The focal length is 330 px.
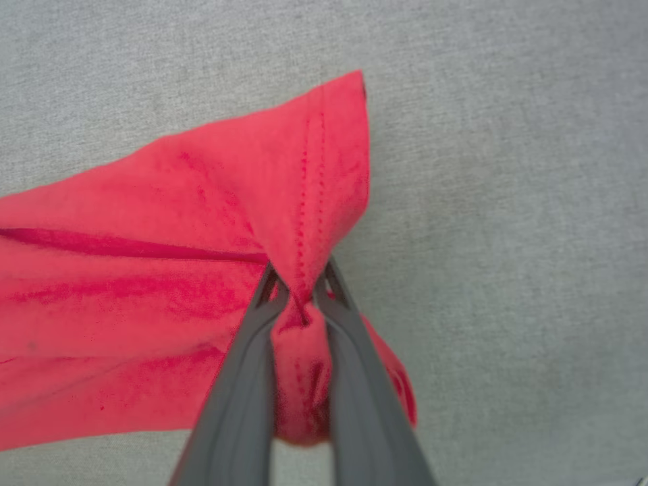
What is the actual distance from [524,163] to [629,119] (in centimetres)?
4.9

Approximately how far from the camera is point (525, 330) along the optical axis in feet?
0.471

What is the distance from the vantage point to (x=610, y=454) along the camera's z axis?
14.0 centimetres

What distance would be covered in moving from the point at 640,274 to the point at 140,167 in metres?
0.218

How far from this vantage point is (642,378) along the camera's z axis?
0.139m

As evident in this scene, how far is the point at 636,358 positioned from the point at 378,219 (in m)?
0.120

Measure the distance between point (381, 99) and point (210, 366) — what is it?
0.142 meters

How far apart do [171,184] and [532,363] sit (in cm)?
17.3

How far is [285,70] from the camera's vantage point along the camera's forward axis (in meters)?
0.154

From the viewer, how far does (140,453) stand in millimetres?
153

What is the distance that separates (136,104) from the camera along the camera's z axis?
15.7 cm

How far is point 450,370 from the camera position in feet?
0.477

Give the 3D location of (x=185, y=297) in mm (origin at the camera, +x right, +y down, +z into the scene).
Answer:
(-62, 24, 143)

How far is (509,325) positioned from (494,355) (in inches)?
0.57

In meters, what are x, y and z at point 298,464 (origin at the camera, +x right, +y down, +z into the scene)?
(-0.012, 0.099, 0.146)

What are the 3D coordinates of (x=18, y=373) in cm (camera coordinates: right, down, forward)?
(-15.2, 6.6, 14.9)

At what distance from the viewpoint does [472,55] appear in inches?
5.91

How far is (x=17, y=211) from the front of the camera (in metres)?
0.146
